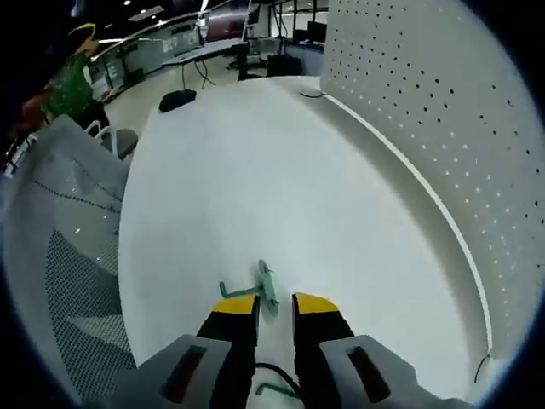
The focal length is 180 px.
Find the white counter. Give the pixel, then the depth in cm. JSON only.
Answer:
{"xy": [280, 170], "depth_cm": 21.2}

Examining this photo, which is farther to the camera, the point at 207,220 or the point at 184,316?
the point at 207,220

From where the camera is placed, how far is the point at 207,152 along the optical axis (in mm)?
232

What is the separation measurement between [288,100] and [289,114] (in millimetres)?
69

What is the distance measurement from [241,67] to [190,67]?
13.459 ft

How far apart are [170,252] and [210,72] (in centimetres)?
433.8

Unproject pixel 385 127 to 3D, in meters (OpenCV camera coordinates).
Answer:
(0.191, -0.145, 0.247)

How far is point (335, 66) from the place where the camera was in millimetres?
278

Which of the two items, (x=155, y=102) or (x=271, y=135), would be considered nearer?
(x=271, y=135)

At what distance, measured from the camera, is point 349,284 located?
0.140 metres

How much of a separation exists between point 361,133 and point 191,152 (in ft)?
0.929

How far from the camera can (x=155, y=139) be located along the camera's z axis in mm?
261

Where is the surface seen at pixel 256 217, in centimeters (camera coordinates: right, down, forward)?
(-1.8, 0.7, 17.6)

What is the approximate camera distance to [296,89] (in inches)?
14.89

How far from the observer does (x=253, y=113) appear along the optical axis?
0.295 m

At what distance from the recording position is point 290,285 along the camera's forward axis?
14.1cm

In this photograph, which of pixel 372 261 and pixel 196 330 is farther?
pixel 372 261

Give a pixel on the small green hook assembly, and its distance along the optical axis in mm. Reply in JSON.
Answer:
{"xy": [265, 289], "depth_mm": 126}

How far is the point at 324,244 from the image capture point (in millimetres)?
162
